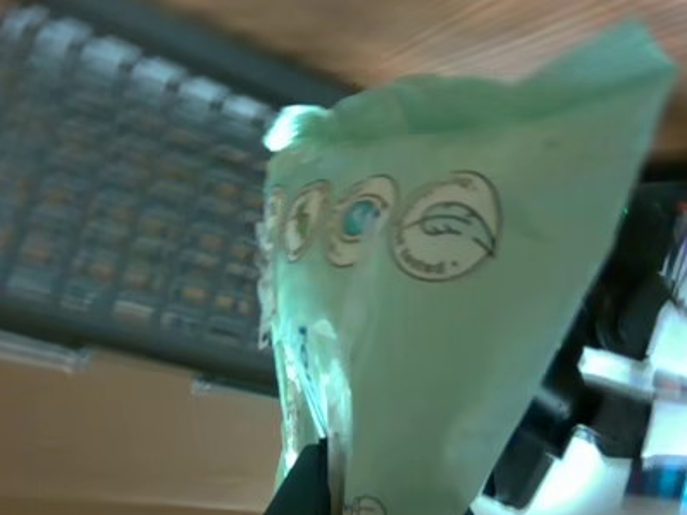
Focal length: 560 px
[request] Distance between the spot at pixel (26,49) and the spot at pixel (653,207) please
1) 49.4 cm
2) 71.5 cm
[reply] 1
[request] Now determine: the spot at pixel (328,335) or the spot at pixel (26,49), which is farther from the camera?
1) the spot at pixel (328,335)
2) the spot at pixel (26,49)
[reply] 2
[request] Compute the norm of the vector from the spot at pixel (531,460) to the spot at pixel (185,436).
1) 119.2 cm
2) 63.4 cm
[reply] 2
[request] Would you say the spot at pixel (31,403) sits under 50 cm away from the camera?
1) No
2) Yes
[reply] 1
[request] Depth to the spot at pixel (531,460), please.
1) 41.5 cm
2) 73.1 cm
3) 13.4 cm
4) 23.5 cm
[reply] 1
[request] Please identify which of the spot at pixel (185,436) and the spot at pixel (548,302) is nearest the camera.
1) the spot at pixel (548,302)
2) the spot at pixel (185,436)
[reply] 1
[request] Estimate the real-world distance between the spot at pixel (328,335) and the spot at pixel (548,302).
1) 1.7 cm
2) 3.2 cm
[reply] 2
